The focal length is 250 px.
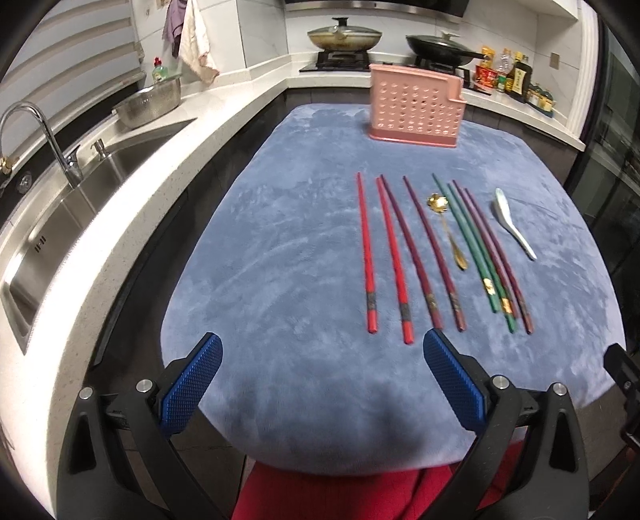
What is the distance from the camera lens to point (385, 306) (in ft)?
0.741

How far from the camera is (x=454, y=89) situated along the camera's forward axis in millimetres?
351

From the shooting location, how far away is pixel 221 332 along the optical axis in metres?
0.219

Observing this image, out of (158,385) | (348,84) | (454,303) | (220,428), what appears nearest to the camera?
(158,385)

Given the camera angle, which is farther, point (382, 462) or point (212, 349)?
point (382, 462)

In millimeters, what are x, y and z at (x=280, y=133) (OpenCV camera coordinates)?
(-85, -266, 466)

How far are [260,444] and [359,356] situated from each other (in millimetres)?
116

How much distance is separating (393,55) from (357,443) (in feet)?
4.834

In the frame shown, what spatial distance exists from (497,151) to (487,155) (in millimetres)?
59

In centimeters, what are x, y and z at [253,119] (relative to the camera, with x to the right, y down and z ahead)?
(-16.5, -34.3, 51.7)

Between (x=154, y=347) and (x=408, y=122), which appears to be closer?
(x=154, y=347)

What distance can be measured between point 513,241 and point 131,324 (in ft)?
1.694

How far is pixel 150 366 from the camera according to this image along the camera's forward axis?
272 millimetres

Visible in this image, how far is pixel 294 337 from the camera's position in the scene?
213mm

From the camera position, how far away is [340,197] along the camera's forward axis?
324 millimetres

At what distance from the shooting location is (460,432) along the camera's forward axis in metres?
0.145

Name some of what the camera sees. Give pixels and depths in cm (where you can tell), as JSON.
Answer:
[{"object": "white counter", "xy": [120, 224], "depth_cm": 22.8}, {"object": "blue-grey cloth", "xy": [288, 260], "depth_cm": 26.5}, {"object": "white ceramic spoon", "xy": [504, 209], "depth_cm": 27.7}, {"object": "tap", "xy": [60, 160]}, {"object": "metal colander", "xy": [150, 102], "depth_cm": 49.6}, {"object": "pink perforated utensil holder", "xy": [413, 105], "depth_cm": 35.5}]

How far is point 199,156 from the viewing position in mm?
343
